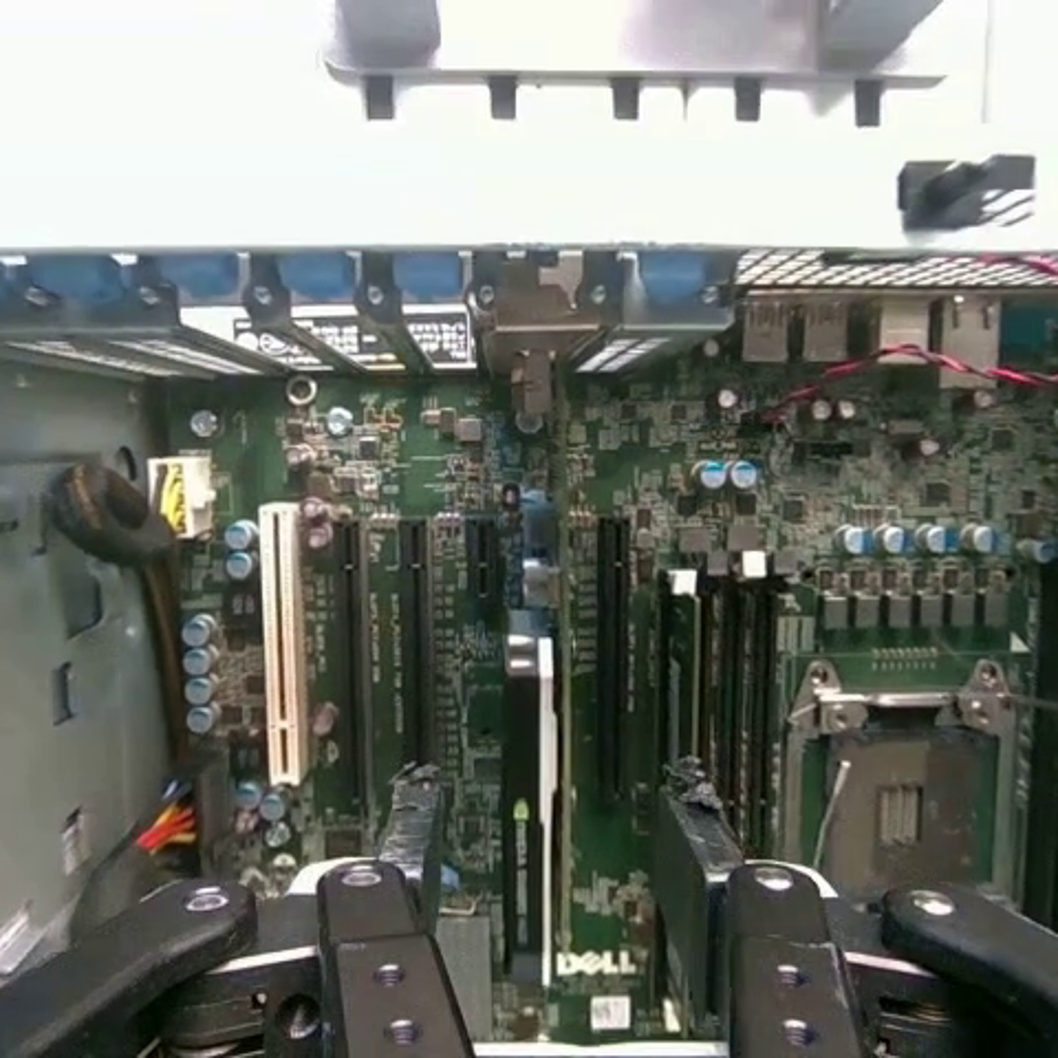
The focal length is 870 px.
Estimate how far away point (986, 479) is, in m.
0.275
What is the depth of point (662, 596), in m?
0.273
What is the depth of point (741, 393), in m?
0.269
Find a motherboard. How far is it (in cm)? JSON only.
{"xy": [739, 563], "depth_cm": 26.2}
